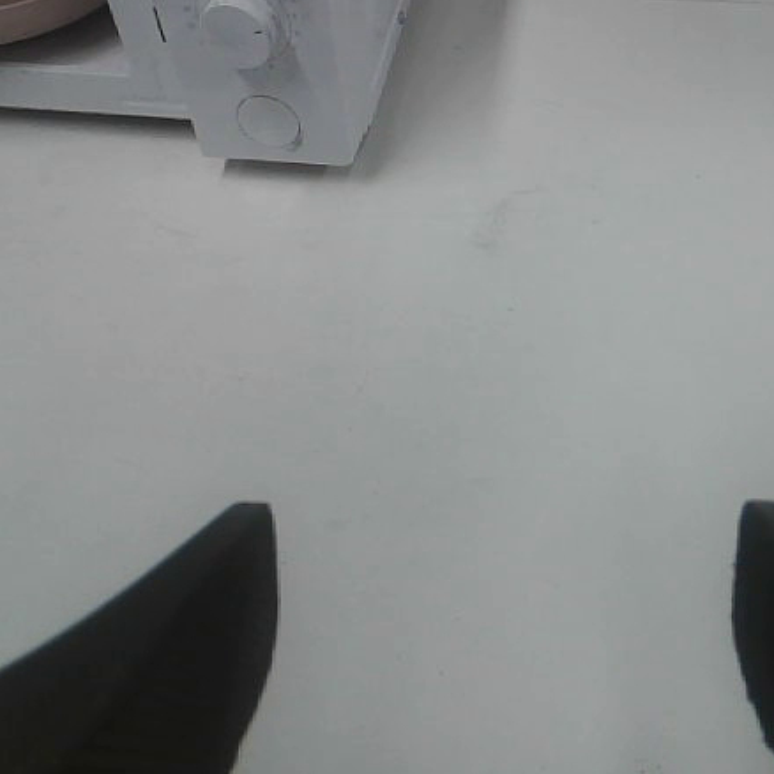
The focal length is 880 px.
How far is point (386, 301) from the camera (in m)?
0.474
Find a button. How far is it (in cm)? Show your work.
Position in the image: (265, 119)
Edge pixels: (237, 121), (299, 121)
Span in the image = 299 - 237 = 62 px
Actual span ~ 3.6 cm
Depth = focal length * actual span / span in the image = 880 * 3.6 / 62 = 51.1 cm
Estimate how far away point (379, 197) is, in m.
0.529
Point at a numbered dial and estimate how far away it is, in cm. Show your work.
Position in the image: (242, 23)
Edge pixels: (217, 53), (269, 2)
Span in the image = sqrt((269 - 217)**2 + (53 - 2)**2) = 73 px
Actual span ~ 3.7 cm
Depth = focal length * actual span / span in the image = 880 * 3.7 / 73 = 44.6 cm
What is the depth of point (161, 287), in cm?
48.0
